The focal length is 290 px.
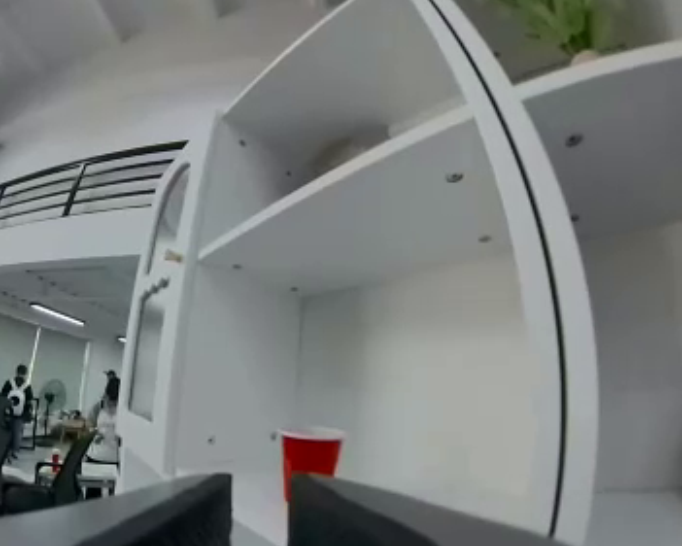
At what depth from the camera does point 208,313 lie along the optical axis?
1.323 feet

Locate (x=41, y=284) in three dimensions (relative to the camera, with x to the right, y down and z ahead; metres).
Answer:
(-4.273, -0.012, 2.884)

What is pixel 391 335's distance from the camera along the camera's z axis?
448mm

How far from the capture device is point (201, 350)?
377 mm

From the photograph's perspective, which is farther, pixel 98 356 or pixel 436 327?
pixel 98 356

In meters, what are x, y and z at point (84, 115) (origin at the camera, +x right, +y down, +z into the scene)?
(-2.988, -2.151, 2.623)

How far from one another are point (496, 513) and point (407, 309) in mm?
295

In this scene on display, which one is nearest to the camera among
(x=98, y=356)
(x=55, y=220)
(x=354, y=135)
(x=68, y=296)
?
(x=354, y=135)

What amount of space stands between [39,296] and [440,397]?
19.021ft

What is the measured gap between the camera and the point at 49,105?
2.65 m

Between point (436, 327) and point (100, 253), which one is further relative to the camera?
point (100, 253)

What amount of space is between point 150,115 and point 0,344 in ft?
16.78

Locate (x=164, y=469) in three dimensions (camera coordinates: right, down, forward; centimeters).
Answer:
(-22.0, 25.5, 28.0)

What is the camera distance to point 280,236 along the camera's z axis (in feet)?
1.16

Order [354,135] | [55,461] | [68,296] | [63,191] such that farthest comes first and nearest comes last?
[68,296]
[63,191]
[55,461]
[354,135]

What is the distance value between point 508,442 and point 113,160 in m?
3.61

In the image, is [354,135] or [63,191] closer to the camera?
[354,135]

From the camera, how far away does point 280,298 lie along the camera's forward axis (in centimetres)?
53.6

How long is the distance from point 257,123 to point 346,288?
370 mm

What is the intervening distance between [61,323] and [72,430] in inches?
86.04

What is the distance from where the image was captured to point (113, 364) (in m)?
4.52

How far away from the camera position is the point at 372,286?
1.623 ft

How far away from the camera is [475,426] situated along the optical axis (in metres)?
0.34
